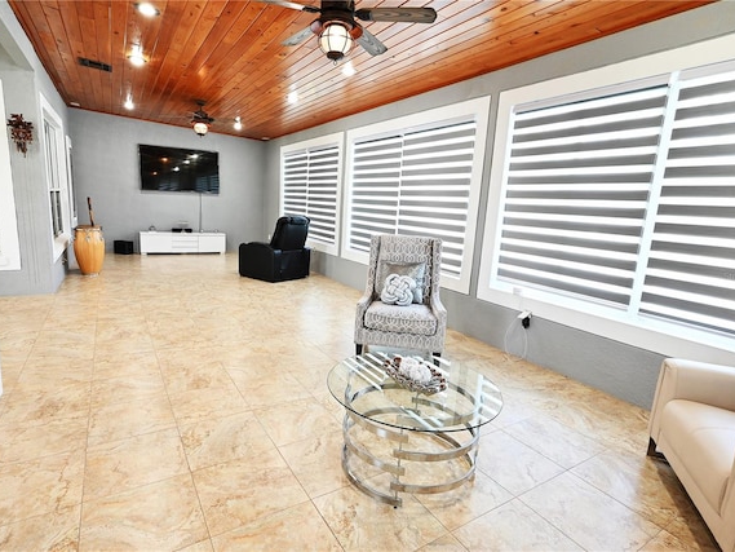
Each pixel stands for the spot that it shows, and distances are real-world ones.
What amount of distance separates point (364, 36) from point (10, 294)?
187 inches

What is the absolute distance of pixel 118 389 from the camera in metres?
2.56

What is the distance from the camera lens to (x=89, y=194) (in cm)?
730

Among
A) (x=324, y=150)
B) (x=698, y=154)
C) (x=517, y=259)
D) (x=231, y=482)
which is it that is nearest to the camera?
(x=231, y=482)

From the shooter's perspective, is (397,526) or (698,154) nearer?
(397,526)

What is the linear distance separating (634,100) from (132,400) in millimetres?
3973

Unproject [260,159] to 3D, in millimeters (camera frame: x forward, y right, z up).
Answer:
(8955, -2488, 2690)

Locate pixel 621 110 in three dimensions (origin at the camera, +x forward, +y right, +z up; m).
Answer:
(2.89, 1.84, 1.20)

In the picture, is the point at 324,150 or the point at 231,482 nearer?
the point at 231,482

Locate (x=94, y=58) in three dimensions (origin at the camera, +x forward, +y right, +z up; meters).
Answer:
(3.99, -2.85, 2.27)

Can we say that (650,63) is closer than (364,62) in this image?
Yes

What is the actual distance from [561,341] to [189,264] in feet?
20.4

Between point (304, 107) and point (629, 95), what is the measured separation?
402 cm

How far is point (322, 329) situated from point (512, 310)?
187 cm

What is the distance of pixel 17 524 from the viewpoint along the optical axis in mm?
1493

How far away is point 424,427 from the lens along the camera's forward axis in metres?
1.70

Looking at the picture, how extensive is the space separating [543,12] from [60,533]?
148 inches

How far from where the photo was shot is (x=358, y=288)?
5916 millimetres

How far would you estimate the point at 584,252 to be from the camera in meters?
3.14

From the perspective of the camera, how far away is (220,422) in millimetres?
2286

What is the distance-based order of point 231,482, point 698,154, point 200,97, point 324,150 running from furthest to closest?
point 324,150
point 200,97
point 698,154
point 231,482

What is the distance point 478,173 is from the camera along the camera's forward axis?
388 centimetres

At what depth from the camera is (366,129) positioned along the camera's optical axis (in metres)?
5.47
